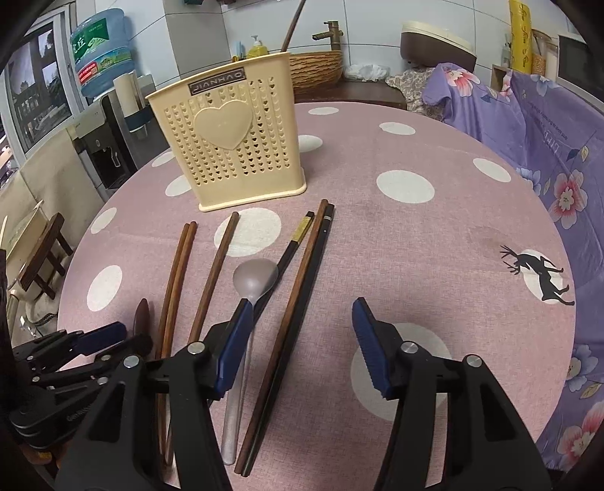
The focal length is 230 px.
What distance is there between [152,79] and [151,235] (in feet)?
2.940

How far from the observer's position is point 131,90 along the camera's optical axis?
0.497 meters

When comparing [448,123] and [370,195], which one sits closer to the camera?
[370,195]

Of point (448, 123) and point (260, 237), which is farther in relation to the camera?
point (448, 123)

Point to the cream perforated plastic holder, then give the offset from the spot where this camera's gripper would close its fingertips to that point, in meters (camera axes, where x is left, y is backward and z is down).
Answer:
[230,144], offset (0.071, -0.074, -0.133)

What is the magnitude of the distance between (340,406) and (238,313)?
8.5cm

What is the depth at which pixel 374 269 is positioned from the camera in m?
0.177

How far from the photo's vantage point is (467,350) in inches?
4.67

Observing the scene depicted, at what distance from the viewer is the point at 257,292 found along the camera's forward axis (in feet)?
0.560

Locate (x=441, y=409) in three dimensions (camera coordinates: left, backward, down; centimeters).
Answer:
(-8.6, -9.7, 10.4)

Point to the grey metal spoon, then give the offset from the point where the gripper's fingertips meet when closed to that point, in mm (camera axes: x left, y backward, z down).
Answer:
(253, 278), offset (39, -47, -10)

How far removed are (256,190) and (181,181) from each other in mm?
171

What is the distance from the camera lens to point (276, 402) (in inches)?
4.69

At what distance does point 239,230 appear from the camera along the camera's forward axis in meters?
0.229

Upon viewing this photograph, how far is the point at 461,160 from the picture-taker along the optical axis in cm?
27.9

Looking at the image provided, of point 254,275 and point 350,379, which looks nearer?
point 350,379

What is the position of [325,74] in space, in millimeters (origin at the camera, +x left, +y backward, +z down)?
(-75, -602, -545)

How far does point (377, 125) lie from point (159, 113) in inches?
14.41

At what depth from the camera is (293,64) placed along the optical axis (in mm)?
540
